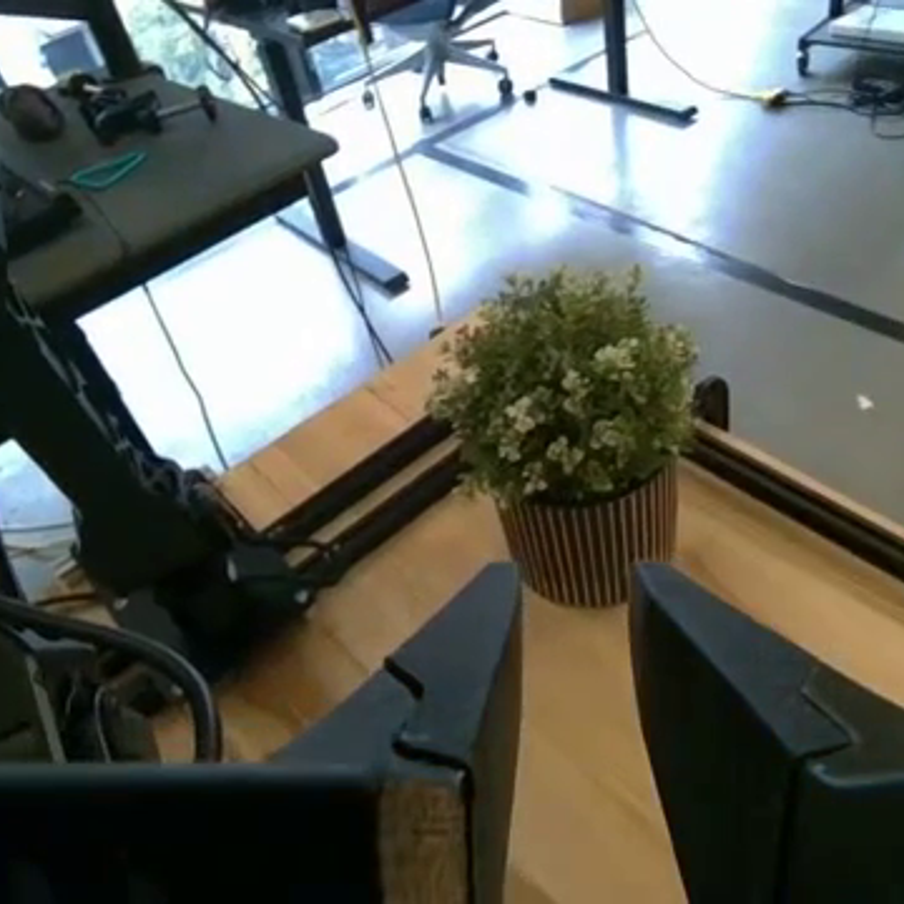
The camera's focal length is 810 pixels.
Q: Does the potted plant at (558, 398) exceed the width that fits between gripper fingers opened to 100 mm?
1) No
2) Yes
A: 2)
Q: In this photo, which way must the ribbed pot at (581, 543) travel vertically to reach the potted plant at (558, 398): up or down?
1) down
2) up
A: 2)
